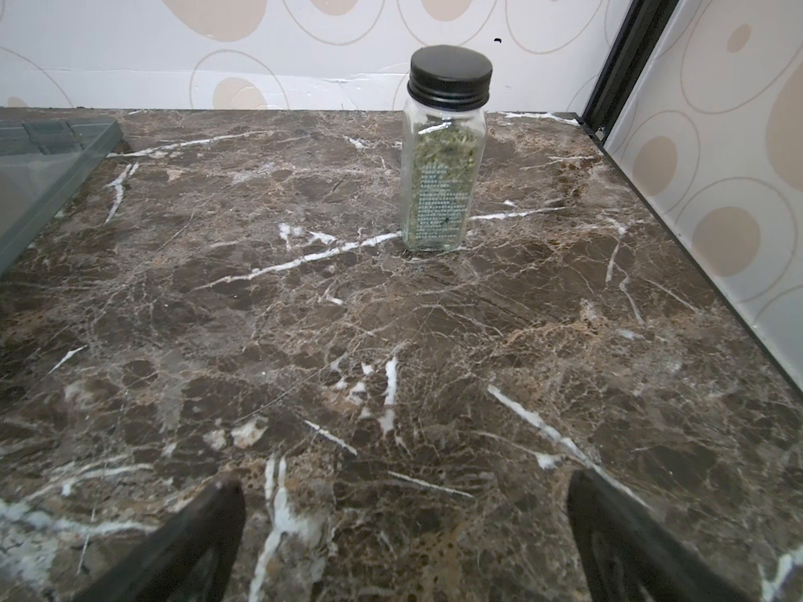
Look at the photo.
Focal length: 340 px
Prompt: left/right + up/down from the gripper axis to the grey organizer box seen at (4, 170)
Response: 31.1 cm to the left and 5.2 cm up

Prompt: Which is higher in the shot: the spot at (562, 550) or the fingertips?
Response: the fingertips

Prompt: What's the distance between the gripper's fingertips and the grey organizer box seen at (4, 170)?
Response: about 38.5 cm

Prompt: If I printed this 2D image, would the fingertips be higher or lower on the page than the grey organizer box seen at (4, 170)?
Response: lower

